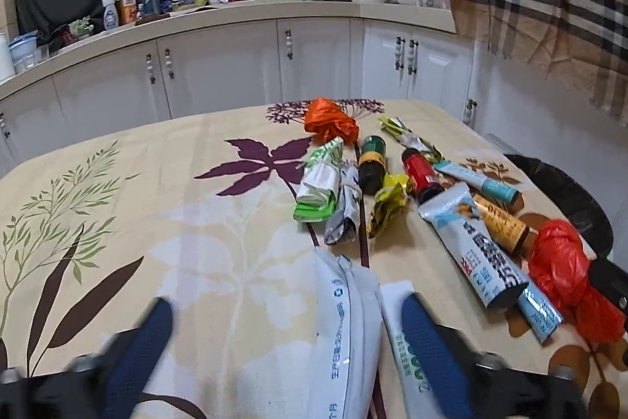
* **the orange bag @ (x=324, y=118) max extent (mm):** 61
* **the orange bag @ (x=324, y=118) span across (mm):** 39
